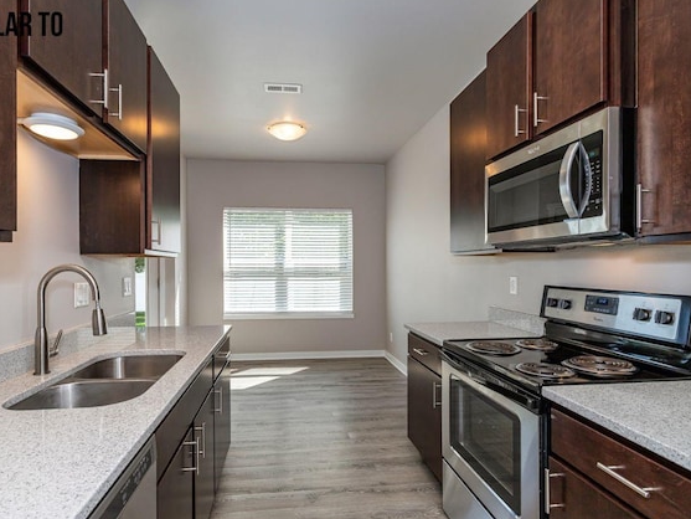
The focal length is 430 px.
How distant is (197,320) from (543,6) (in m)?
4.93

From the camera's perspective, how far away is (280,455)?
9.45 feet

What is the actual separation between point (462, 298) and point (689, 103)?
2.45 m

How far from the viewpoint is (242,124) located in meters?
4.12

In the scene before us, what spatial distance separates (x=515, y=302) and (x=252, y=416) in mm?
2259

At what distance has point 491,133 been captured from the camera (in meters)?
2.24

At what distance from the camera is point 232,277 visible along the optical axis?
5.59 meters

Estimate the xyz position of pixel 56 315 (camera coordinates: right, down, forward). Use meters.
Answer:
(-1.31, 0.26, 1.89)

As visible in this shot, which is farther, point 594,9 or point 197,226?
point 197,226

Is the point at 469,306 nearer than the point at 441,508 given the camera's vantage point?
No

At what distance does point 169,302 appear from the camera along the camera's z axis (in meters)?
4.76

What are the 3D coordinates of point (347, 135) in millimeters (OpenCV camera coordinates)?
(21, -1308, 4571)

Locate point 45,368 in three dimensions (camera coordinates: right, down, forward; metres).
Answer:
(-1.14, 0.41, 1.58)

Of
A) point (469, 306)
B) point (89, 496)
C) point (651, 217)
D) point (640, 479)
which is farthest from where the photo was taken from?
point (469, 306)

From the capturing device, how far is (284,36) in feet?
8.38

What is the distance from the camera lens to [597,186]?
1.51 m

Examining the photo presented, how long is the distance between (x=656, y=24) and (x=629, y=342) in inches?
44.7

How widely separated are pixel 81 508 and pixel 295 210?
5097mm

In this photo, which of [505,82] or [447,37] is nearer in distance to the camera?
[505,82]

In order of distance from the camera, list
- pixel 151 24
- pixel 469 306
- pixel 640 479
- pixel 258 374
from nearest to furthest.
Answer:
pixel 640 479 < pixel 151 24 < pixel 469 306 < pixel 258 374

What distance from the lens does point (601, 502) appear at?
119cm

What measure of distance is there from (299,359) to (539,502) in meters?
4.40

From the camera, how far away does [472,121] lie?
8.55 feet
